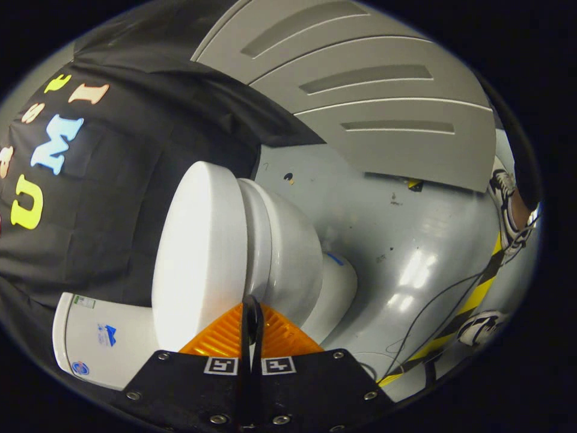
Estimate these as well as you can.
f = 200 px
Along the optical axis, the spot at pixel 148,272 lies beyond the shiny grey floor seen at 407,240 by 37.8 cm.
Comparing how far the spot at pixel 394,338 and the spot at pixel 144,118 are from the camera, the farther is the spot at pixel 144,118.
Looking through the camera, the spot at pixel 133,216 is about 71.4 cm away.
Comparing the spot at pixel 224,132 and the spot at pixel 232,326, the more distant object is the spot at pixel 224,132.
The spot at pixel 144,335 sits 25.1 cm from the camera.
